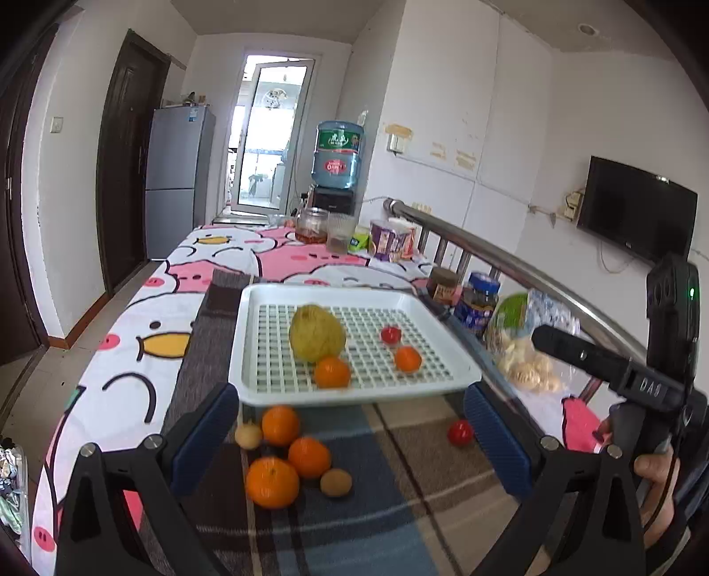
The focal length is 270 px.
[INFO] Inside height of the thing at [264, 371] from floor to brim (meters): 0.027
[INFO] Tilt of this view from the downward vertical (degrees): 66
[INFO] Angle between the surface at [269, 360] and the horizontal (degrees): 1
